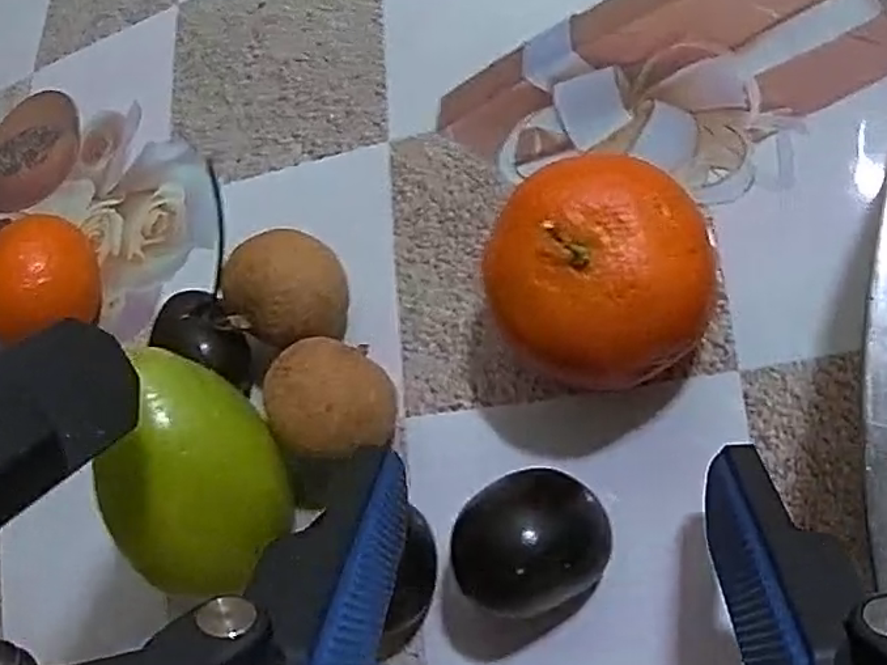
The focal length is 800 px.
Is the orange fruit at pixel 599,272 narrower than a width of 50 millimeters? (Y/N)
Y.
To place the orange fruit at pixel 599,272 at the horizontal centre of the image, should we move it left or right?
Left.
